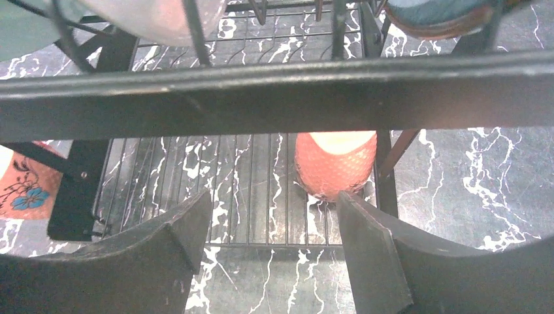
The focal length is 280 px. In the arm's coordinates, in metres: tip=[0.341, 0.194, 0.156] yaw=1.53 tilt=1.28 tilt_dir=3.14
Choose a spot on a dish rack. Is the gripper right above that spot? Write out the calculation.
Dish rack: pixel (166, 97)
Going straight down, the gripper lands at: (285, 234)
Offset right in the image: about 0.001 m
Offset up in the image: about -0.013 m, after correcting for the viewing angle (in raw pixels, the point is above the landing spot)
Image right, in the arm's axes = (cos(yaw), sin(yaw)) = (cos(1.53), sin(1.53)) = (0.041, 0.999)
Image up, in the arm's axes = (-sin(yaw), cos(yaw)) = (-0.999, 0.041)
Move = offset right * image right + offset up * image up = 0.001 * (0.041, 0.999) + (-0.013) * (-0.999, 0.041) = (0.013, 0.000) m
Goal = tip + move = (0.341, 0.194) + (0.013, 0.000) = (0.354, 0.194) m
Distance to move = sqrt(0.013^2 + 0.000^2) = 0.013 m
Lined up (within 0.02 m)? 0.013 < 0.02, so yes
